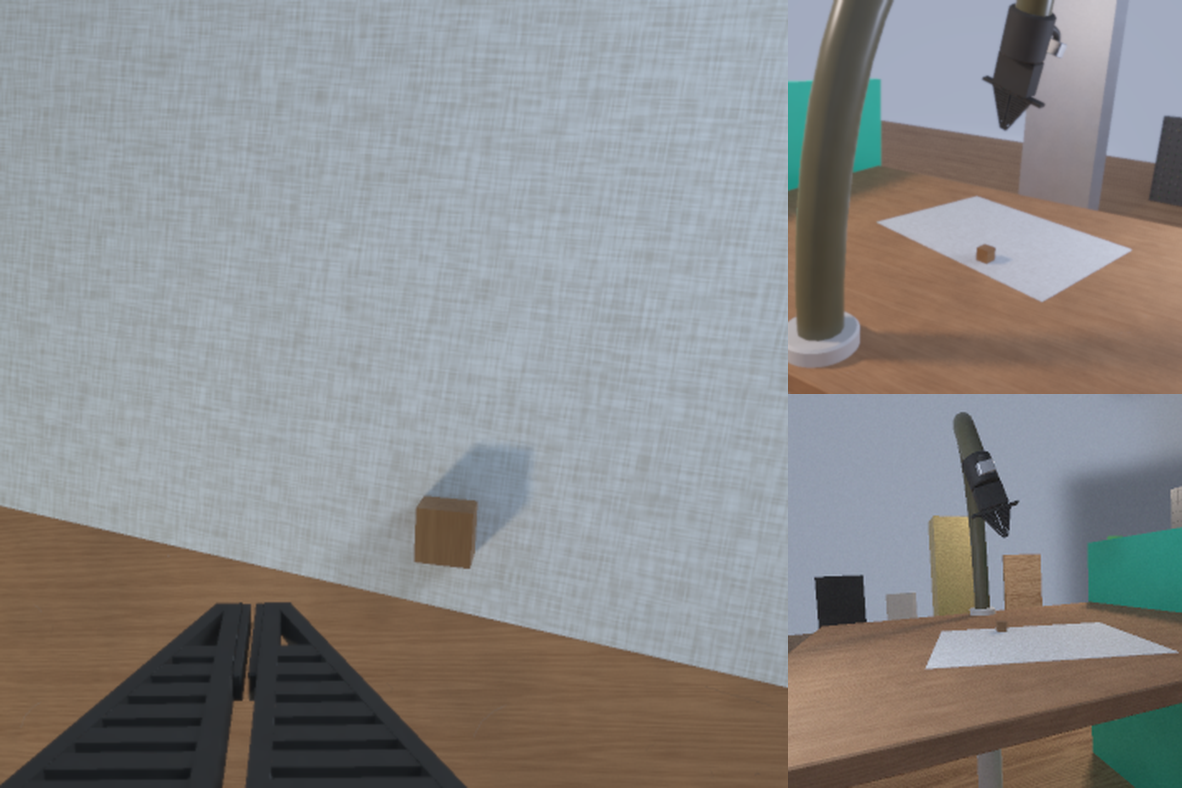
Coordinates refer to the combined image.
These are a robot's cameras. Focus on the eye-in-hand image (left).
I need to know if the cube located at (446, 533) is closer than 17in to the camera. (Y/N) Y
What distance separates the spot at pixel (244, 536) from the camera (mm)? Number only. 371
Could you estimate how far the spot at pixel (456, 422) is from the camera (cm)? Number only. 34.7
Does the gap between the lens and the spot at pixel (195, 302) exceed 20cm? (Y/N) Y
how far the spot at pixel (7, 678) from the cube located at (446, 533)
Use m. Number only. 0.269
